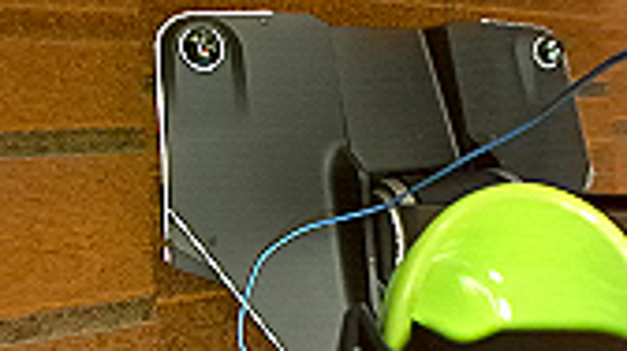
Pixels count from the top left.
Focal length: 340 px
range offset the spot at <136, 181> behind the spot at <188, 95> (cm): 24.2
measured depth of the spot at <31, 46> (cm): 62.3
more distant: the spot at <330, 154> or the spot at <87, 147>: spot at <87, 147>
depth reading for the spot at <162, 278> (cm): 65.6
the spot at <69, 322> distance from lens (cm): 61.5
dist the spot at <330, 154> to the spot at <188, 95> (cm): 18.9
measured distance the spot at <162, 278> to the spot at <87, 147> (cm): 28.6
